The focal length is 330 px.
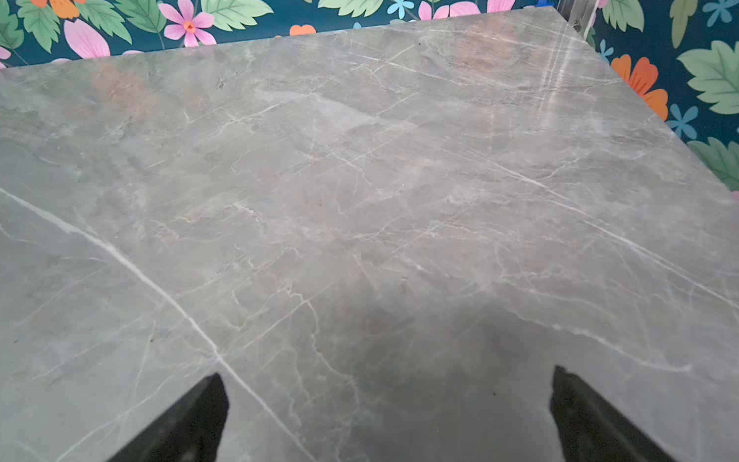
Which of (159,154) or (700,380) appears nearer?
(700,380)

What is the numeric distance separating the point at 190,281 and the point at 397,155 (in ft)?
0.517

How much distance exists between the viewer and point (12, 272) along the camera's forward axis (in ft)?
0.739

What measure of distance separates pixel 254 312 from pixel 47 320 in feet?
0.388

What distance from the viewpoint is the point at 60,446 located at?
0.168m

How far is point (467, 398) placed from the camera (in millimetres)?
159

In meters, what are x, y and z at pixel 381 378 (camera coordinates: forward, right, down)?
(0.168, 0.007, 0.066)

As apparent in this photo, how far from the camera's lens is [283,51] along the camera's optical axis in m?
0.352

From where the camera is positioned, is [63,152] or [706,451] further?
[63,152]

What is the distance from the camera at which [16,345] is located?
0.649 ft

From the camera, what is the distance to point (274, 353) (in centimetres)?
17.9

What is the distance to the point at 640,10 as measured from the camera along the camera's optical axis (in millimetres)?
318

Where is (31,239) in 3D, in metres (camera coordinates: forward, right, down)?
(0.239, -0.225, 0.004)

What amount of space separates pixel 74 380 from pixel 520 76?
1.211 ft

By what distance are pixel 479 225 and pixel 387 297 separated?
2.90 inches

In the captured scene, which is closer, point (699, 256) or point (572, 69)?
point (699, 256)

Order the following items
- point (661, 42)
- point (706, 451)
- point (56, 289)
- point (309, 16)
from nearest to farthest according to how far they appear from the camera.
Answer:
point (706, 451)
point (56, 289)
point (661, 42)
point (309, 16)

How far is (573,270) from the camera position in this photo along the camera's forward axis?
18.7cm

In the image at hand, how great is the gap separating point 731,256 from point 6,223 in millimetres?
465

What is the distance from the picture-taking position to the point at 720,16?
0.244m

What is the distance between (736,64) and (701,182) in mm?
123

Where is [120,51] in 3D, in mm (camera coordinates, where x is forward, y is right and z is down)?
(411, -305, -208)

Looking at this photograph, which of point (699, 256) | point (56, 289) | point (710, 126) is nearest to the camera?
point (699, 256)
